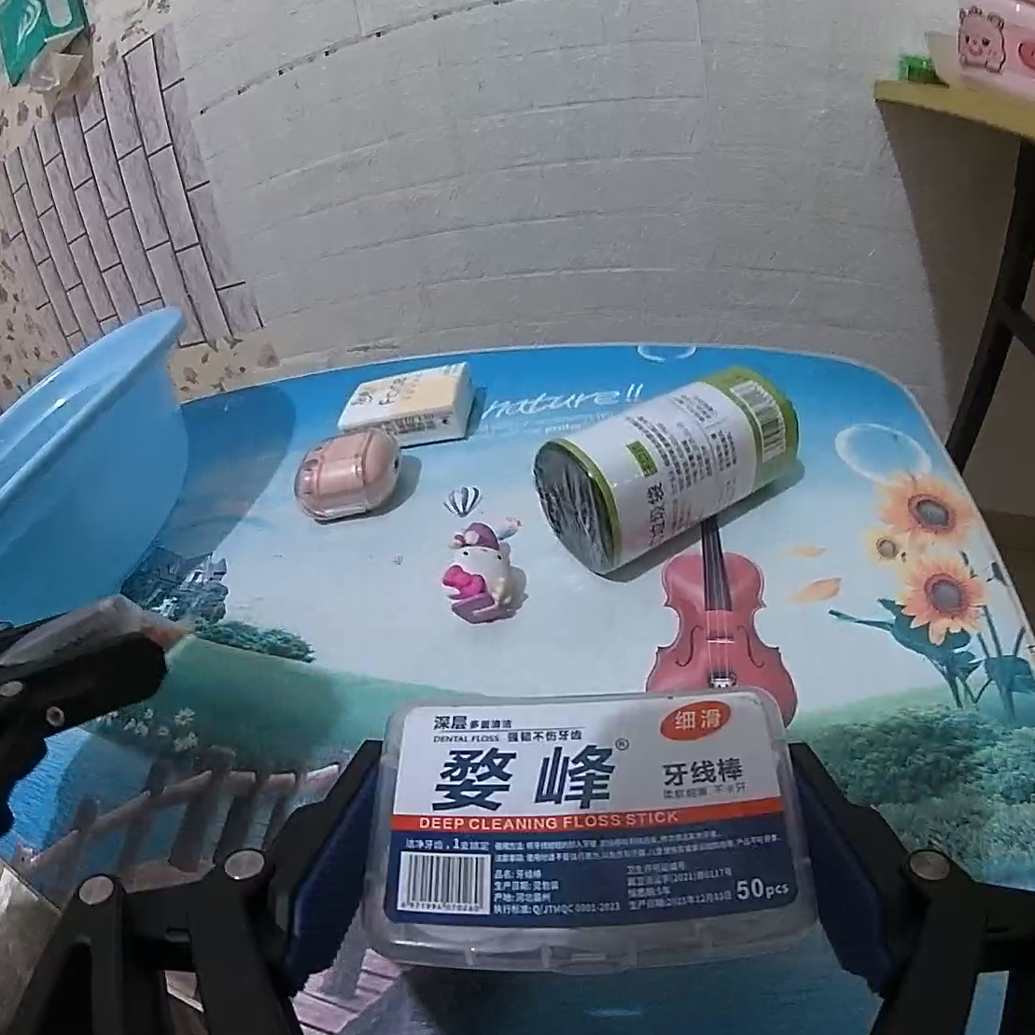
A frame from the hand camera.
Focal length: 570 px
**Would a gripper nudging the picture-printed worktop at 911,664 straight to the image's closest side edge push it right or left? Answer in JSON.**
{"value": "right"}

**Reading the objects left to right like words in a sentence, does the picture-printed worktop at 911,664 come after or before the roll at 668,469? Answer in JSON.**
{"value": "after"}

